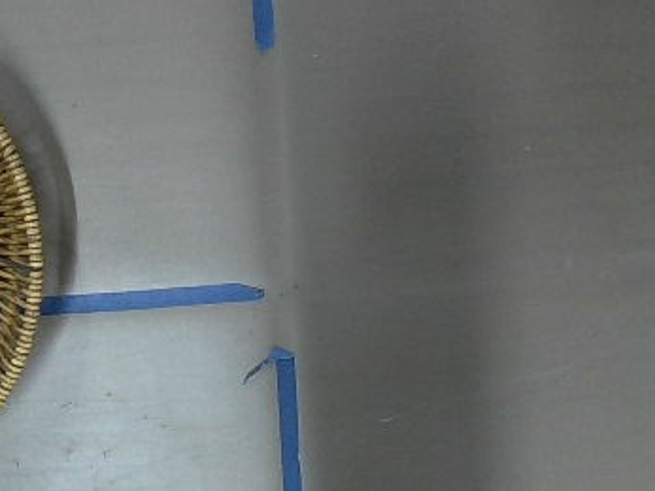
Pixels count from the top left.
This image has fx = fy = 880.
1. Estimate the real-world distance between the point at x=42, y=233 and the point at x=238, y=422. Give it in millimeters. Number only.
143
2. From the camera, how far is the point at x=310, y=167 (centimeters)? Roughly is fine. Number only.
45
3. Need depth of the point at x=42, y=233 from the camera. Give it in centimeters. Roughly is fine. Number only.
44
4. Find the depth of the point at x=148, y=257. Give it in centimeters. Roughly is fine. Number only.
45
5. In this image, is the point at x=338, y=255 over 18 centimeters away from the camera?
Yes.
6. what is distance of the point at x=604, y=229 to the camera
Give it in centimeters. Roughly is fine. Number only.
46
